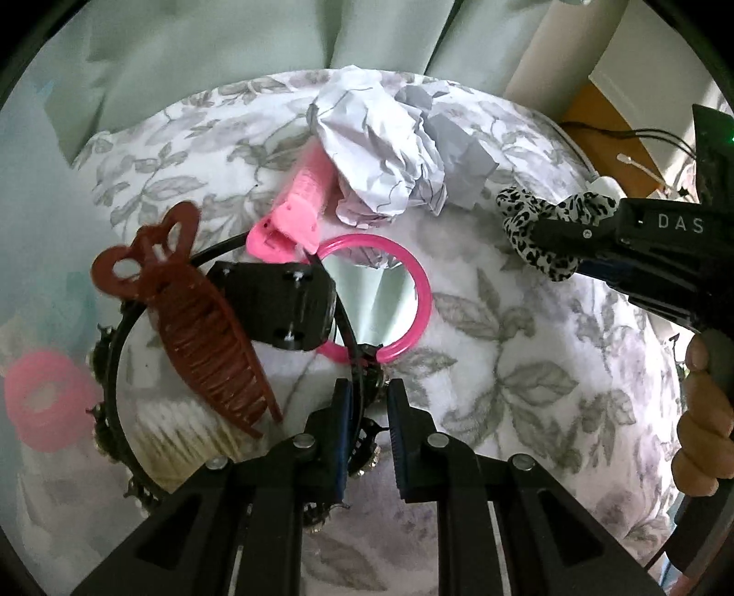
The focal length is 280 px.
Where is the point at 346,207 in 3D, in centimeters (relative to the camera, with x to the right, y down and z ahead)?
(-1.0, -5.6, 13.9)

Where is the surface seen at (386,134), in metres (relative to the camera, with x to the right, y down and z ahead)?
(0.009, -0.076, 0.101)

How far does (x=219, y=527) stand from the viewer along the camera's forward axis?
0.140 feet

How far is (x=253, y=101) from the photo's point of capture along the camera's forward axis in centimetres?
20.3

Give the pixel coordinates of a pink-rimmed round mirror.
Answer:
(425,298)

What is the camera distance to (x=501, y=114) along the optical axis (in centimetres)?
24.5

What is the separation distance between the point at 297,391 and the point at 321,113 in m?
0.13

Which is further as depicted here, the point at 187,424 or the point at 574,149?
the point at 574,149

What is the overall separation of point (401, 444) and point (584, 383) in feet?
0.47

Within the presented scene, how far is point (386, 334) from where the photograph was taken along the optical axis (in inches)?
5.38

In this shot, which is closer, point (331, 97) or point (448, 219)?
point (331, 97)

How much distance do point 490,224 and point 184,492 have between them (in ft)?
0.68

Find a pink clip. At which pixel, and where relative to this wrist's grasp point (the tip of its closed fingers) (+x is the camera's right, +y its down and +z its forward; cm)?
[294,211], offset (-3.3, -8.2, -0.9)

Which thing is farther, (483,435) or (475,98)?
(475,98)

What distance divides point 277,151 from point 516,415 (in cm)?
23.2

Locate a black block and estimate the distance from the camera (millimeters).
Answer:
(280, 307), 106 millimeters

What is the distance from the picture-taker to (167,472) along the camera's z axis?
0.324 feet

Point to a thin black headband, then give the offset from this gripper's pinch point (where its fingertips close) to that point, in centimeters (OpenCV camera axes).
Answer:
(349, 336), offset (-0.7, -2.5, -0.3)

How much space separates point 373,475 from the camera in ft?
0.37

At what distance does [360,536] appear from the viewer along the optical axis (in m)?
0.10

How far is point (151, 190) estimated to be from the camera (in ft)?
0.51
